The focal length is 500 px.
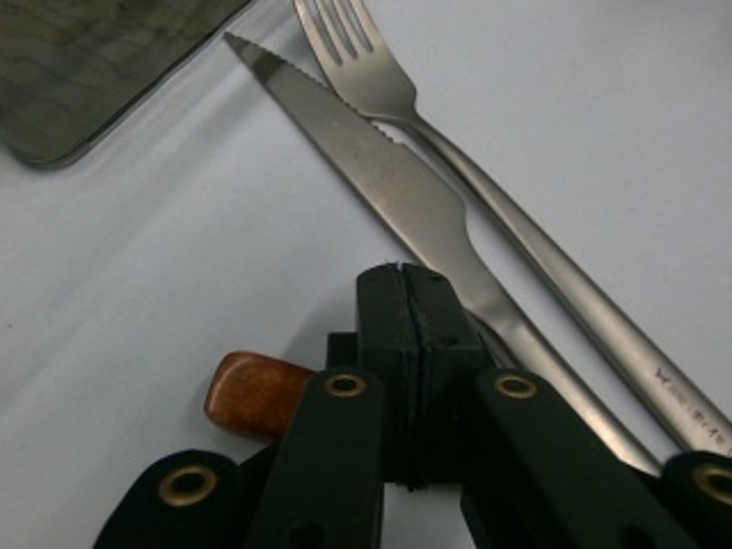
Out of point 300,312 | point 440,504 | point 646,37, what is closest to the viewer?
point 440,504

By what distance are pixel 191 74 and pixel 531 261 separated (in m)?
0.115

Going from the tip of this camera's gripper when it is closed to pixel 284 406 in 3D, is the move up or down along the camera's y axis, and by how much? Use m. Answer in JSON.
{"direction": "down", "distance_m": 0.019}

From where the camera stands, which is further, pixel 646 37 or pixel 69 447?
pixel 646 37

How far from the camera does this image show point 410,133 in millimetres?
143

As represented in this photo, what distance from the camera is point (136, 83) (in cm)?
13.9

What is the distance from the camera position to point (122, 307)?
0.382 feet

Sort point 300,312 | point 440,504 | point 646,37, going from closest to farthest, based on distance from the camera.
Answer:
point 440,504 → point 300,312 → point 646,37

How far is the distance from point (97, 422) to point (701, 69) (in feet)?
0.685

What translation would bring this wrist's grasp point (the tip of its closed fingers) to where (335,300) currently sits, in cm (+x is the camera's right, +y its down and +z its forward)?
(-1.5, -0.1, 0.7)

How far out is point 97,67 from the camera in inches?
4.92

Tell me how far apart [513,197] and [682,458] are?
9.1 cm

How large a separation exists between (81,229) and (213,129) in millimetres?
46

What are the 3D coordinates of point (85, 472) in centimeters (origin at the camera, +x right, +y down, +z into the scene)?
(-5.8, 4.1, 10.0)

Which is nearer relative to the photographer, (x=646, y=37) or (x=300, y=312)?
(x=300, y=312)

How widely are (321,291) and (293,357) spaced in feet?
0.059

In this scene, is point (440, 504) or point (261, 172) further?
point (261, 172)

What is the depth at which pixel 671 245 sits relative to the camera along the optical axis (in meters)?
0.136

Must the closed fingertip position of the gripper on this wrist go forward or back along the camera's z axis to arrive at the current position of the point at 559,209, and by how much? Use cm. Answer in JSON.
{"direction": "forward", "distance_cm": 2.5}

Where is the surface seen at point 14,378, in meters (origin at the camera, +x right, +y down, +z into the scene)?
(-0.078, 0.023, 0.107)

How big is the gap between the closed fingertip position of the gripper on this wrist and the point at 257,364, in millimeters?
33

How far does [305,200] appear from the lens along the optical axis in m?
0.134

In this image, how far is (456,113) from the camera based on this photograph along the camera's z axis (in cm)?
15.2

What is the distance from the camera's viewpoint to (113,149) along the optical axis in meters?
0.137

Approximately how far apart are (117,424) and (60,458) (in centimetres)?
1.2

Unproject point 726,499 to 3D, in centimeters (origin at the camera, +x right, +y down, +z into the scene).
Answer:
(3.8, 2.4, 5.3)

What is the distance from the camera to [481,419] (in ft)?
0.226
